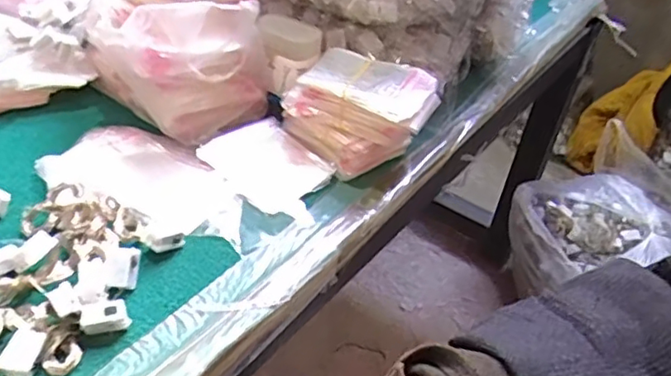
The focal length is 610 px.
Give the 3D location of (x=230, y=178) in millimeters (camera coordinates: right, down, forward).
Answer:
(-90, -8, 523)

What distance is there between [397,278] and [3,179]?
0.90 metres

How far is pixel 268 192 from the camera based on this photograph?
523 millimetres

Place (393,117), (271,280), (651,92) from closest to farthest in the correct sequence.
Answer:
(271,280) < (393,117) < (651,92)

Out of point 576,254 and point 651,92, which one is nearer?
point 576,254

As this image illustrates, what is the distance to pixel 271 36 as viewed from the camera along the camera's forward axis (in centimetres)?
56.0

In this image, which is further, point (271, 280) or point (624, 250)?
point (624, 250)

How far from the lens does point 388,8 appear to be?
58.0 centimetres

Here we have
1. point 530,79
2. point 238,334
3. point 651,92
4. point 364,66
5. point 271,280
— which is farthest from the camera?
point 651,92

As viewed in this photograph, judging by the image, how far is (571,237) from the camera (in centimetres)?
100.9

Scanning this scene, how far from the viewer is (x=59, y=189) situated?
45.7 cm

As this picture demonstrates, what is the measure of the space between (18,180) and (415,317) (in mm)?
833

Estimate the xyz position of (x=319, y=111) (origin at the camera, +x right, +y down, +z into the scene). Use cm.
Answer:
(-1.4, -6.7, 53.8)

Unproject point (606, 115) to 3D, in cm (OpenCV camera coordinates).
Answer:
(67.0, -18.0, 150.9)

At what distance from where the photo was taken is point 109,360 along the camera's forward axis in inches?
14.87

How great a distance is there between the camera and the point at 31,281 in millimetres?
399

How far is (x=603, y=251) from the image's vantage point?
1.00 meters

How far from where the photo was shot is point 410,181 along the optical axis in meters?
0.57

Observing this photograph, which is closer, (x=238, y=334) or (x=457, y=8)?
(x=238, y=334)

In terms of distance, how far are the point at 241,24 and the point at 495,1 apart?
0.31 m

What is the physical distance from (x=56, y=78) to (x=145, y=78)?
11.0 centimetres

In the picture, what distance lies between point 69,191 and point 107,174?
0.131 feet

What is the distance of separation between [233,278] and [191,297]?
33mm
